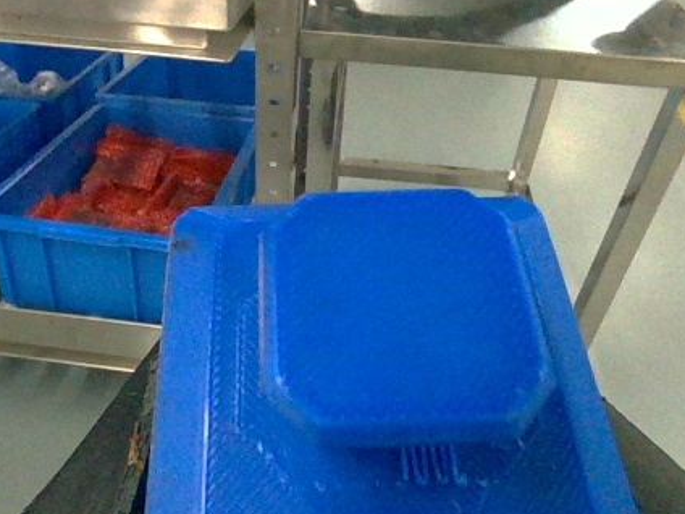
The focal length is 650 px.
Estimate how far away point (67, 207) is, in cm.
108.9
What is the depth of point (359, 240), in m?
0.069
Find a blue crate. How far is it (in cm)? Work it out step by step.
Pixel: (425, 303)
Edge pixels: (159, 383), (595, 383)
Apparent size = 595 - 159 = 436 px
Actual size ≈ 4.7 cm
Depth = focal length · actual size / apparent size = 650 · 4.7 / 436 = 7.0 cm
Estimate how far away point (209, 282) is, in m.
0.071
